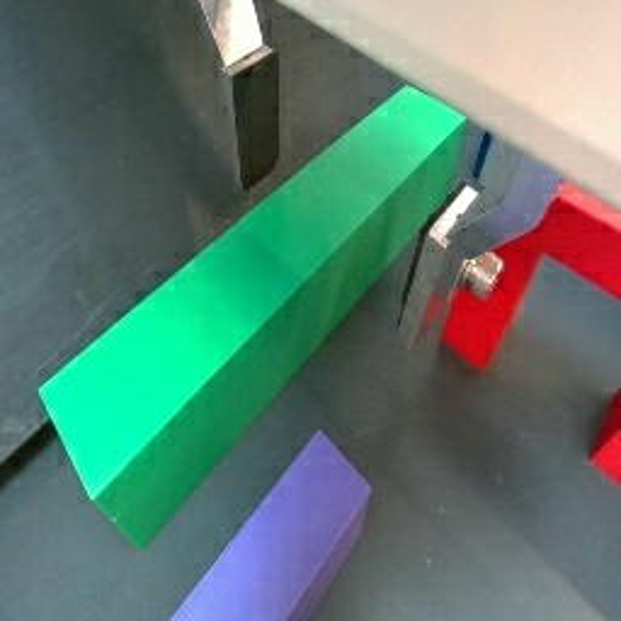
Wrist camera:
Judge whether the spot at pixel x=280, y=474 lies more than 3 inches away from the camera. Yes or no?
Yes
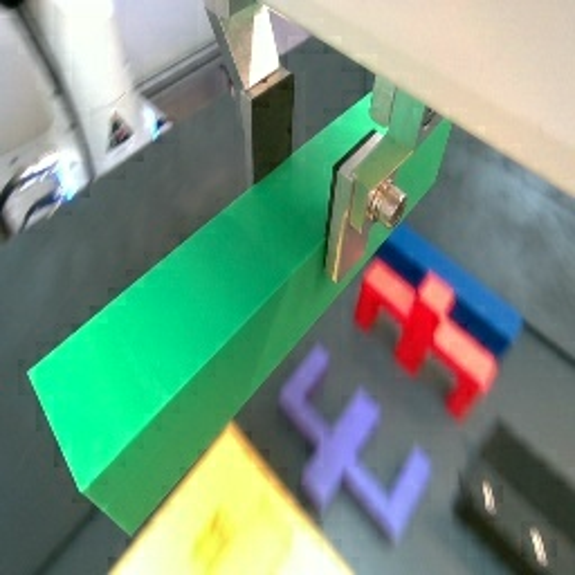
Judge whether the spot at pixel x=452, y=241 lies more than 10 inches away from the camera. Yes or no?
Yes
